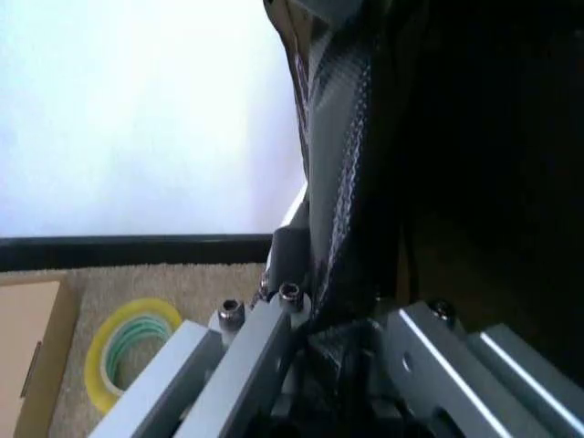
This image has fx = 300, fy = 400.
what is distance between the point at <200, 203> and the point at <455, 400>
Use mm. around 419 millimetres
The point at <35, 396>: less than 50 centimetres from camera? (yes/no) yes
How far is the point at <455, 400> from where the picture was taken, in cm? around 6.3 centimetres
